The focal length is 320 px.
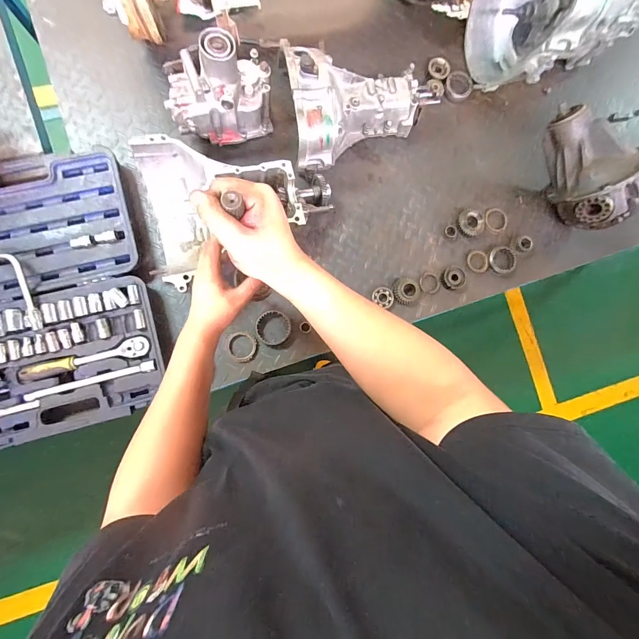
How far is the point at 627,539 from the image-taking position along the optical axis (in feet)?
0.538

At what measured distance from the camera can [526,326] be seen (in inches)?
58.16

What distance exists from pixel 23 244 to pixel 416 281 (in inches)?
33.26

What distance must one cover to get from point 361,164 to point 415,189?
0.151 meters

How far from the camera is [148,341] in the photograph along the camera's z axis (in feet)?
2.165

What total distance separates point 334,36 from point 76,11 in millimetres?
612

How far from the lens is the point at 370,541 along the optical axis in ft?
0.619

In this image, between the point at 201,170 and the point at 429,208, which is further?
the point at 429,208

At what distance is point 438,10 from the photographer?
0.824 m

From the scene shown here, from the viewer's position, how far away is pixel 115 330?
0.660 m

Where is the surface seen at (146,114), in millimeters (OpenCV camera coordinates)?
(-396, -468, 735)

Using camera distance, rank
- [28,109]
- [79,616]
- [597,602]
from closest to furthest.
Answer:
1. [597,602]
2. [79,616]
3. [28,109]

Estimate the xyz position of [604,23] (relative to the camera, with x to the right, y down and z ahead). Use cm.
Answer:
(66.3, -68.9, 74.8)

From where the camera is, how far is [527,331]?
1476 millimetres

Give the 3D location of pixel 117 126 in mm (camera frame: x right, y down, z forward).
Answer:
(-458, -436, 728)

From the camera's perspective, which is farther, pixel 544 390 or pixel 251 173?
pixel 544 390

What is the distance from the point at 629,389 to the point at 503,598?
191.0 centimetres

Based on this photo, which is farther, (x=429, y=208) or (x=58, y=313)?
(x=429, y=208)

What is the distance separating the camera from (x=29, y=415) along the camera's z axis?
2.079ft

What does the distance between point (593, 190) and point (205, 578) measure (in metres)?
0.964

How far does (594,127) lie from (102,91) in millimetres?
1089

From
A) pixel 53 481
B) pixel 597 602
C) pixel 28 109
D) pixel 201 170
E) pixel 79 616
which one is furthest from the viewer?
pixel 53 481

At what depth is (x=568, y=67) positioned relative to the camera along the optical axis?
2.816 ft
